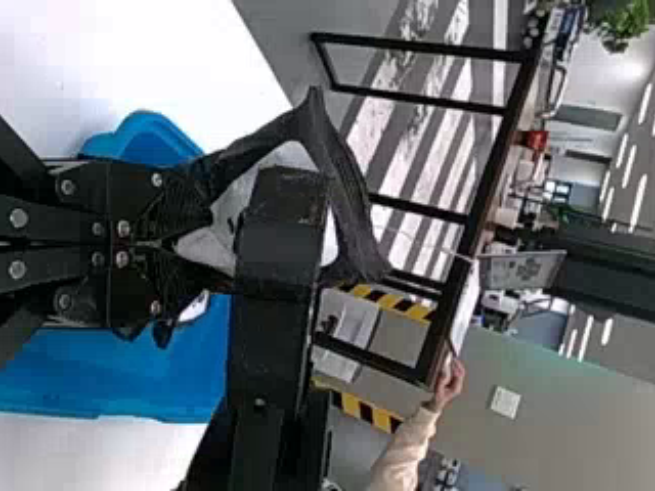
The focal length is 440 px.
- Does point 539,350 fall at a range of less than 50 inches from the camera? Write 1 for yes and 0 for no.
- 0
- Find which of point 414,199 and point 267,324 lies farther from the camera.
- point 414,199
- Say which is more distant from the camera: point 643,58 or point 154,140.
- point 643,58
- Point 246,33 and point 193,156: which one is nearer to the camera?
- point 193,156
